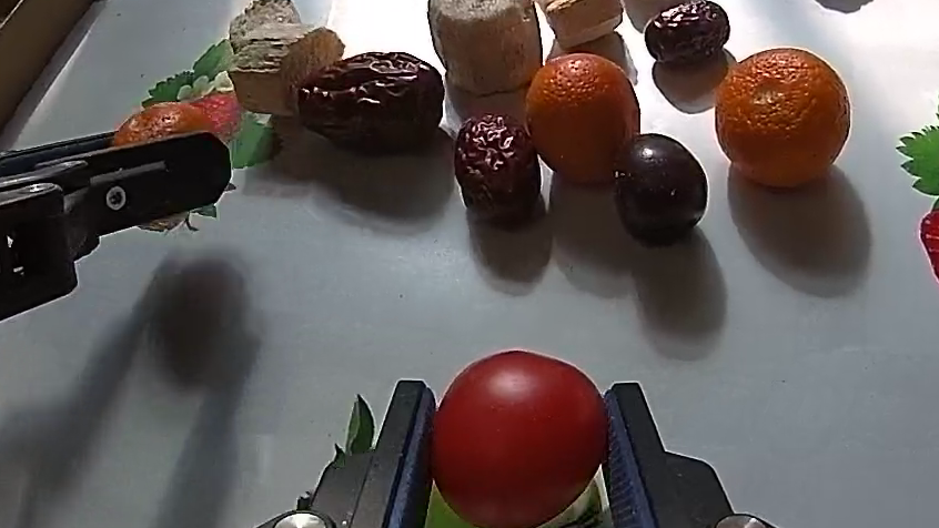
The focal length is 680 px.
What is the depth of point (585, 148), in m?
0.16
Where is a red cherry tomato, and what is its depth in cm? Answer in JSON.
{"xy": [518, 439], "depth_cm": 10.2}
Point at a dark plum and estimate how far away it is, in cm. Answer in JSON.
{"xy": [658, 188], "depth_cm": 14.8}
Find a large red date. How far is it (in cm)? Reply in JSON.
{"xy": [373, 100], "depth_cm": 17.8}
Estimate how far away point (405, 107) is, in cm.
17.9
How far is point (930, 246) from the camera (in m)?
0.15
